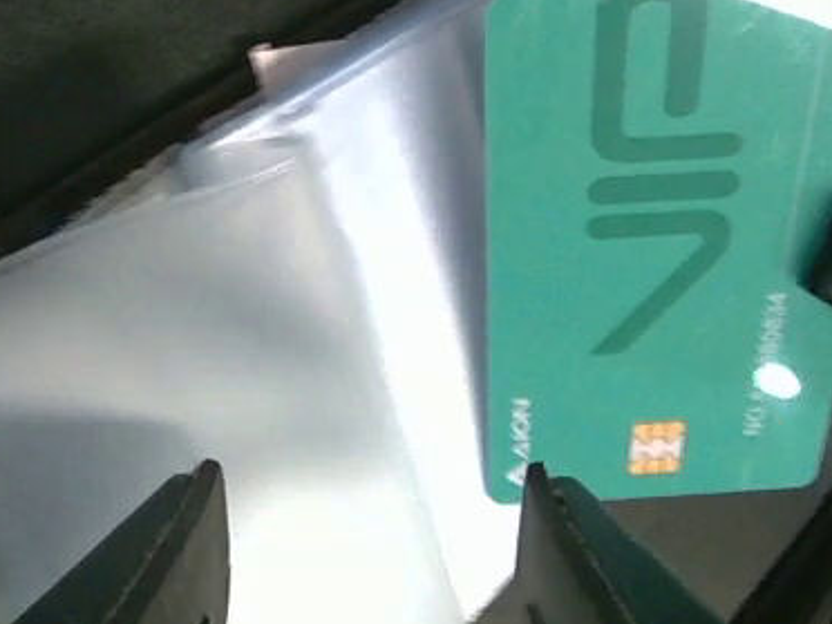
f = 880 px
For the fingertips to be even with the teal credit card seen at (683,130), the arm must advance 3.5 centimeters.
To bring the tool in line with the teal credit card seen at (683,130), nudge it right.
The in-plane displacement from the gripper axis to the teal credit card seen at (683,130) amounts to 3.9 centimeters to the right and 3.2 centimeters up.
